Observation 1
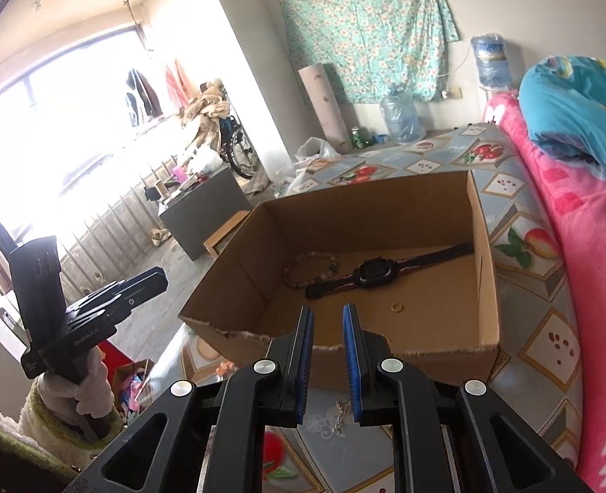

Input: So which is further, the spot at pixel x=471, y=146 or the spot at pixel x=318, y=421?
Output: The spot at pixel x=471, y=146
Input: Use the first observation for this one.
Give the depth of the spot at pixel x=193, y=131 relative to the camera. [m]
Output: Approx. 2.061 metres
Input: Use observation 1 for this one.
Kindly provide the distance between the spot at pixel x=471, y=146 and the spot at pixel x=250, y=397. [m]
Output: Approx. 0.665 metres
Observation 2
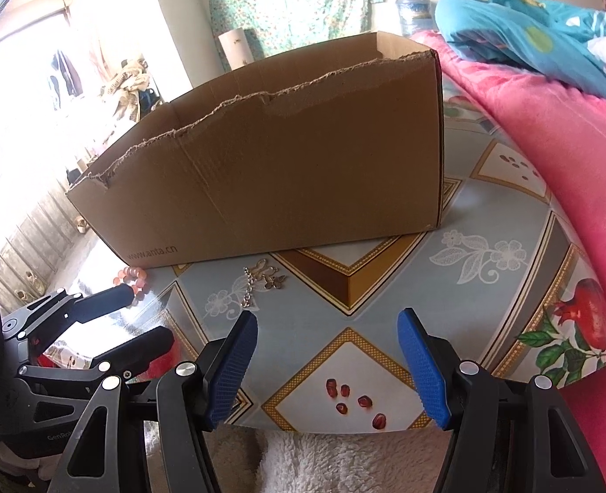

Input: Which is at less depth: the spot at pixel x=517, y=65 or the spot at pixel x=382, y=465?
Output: The spot at pixel x=382, y=465
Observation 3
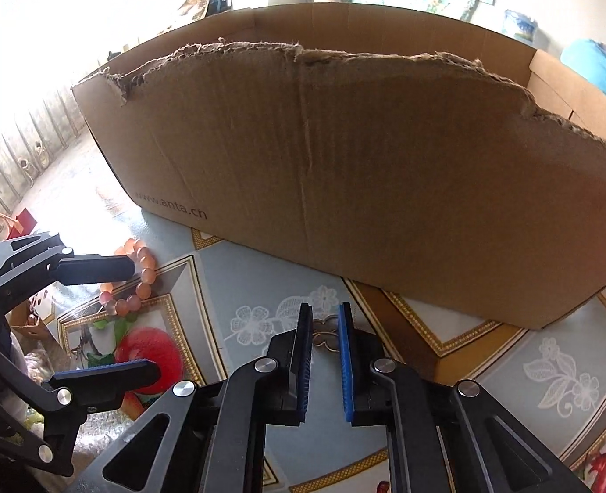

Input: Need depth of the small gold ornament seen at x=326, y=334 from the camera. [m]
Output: Approx. 0.123 metres
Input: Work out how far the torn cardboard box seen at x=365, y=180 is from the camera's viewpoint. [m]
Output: Approx. 0.071 metres
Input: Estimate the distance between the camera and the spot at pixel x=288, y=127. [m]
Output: Approx. 0.066 metres
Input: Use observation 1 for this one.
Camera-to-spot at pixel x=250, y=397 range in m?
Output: Approx. 0.065 metres
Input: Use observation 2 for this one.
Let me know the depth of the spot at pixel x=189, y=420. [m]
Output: Approx. 0.056 metres
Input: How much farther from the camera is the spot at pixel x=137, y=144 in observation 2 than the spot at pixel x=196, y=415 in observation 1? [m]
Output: 0.203 metres
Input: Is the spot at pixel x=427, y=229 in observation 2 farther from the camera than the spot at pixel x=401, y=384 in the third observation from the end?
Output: Yep
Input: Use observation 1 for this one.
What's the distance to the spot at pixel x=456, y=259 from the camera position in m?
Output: Approx. 0.314 metres
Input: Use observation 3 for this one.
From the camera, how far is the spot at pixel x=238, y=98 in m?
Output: Approx. 0.063 metres
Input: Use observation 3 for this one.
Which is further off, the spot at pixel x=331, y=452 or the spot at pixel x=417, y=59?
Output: The spot at pixel x=331, y=452
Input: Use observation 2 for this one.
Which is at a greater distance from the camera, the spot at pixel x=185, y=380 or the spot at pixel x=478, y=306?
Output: The spot at pixel x=478, y=306
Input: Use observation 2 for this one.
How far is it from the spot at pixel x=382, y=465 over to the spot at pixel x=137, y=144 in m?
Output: Approx. 0.371 metres
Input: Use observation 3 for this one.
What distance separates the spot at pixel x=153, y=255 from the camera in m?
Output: Approx. 0.159 metres
